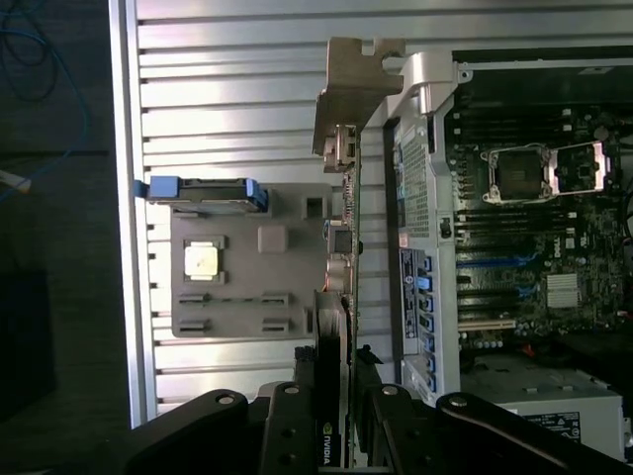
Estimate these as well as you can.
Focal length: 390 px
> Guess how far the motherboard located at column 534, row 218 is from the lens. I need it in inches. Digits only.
20.0
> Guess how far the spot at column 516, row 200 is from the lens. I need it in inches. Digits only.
20.0
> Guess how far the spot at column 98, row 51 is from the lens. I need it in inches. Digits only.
52.3
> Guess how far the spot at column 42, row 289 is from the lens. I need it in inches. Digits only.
52.7
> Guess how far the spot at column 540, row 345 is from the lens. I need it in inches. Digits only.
19.1
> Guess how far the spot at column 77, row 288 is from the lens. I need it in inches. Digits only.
52.7
